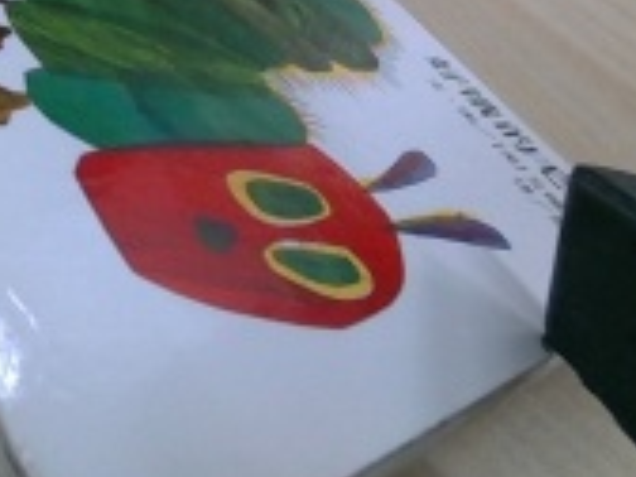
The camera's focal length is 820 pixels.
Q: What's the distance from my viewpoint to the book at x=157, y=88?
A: About 9.9 centimeters from the camera.
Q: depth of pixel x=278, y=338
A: Looks like 8.3 centimeters.
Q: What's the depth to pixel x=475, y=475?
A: The depth is 14.0 centimeters.
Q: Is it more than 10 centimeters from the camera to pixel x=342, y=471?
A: no
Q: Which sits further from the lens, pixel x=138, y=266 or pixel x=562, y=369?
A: Looks like pixel x=562, y=369.
